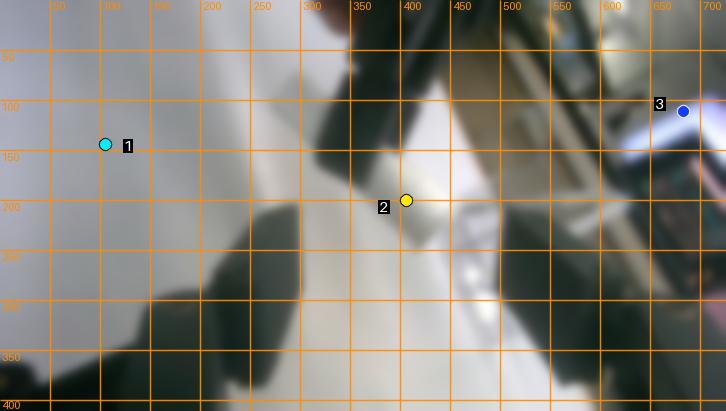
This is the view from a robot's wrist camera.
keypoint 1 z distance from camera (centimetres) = 14.7
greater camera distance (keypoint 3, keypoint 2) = keypoint 3
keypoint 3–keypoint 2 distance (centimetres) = 352.0
